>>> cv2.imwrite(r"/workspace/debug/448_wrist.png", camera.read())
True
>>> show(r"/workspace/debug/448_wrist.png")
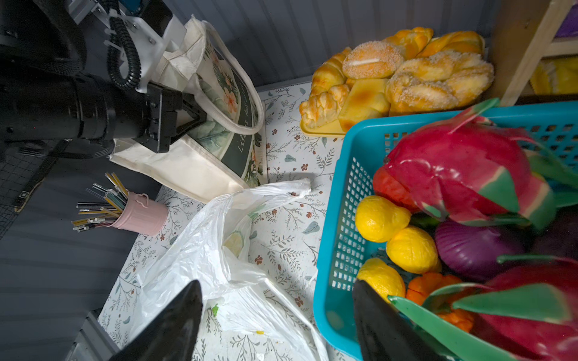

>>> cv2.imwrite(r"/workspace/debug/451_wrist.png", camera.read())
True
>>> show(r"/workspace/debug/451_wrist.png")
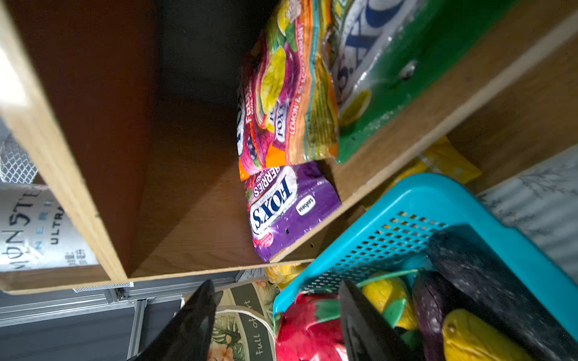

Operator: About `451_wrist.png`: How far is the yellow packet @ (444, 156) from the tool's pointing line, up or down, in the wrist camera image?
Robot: up by 1.3 centimetres
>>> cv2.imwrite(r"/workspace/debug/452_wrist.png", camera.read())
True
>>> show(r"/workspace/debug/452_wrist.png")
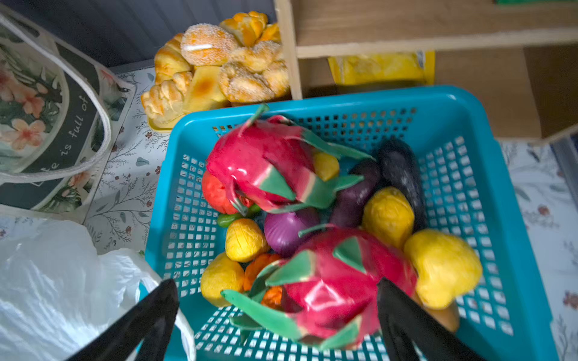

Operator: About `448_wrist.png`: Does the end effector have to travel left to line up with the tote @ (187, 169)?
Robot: yep
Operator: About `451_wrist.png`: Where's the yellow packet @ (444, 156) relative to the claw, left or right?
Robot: right
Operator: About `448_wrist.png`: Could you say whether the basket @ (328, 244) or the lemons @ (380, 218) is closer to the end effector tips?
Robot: the basket
